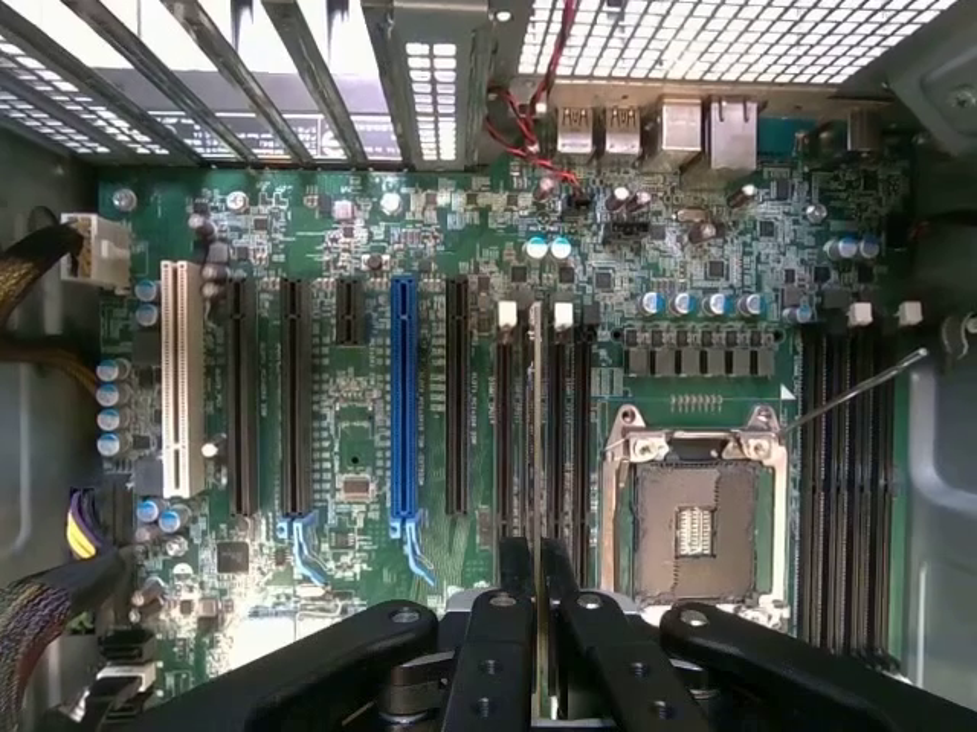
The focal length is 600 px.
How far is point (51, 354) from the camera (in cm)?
20.5
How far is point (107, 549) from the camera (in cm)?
18.4
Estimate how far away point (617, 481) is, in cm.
23.8
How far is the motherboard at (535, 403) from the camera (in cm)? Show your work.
Physical span ~ 27.1 cm
Opposite edges: (103, 436), (803, 383)
Apparent span = sqrt((803 - 103)**2 + (436 - 383)**2) = 702 px
Depth = focal length * physical span / apparent span = 600 * 27.1 / 702 = 23.2 cm
